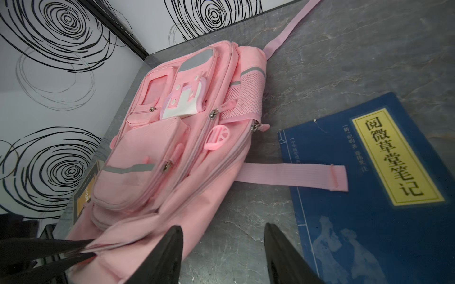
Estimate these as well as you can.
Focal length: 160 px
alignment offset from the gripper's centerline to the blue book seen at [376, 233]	Right: 14.4 centimeters; down: 4.9 centimeters.
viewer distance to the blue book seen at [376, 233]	14.6 centimeters.
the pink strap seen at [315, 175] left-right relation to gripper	Right.
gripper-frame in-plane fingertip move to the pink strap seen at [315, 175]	Right: 11.3 centimeters; down: 3.3 centimeters.
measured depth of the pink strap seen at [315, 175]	19.0 centimeters.
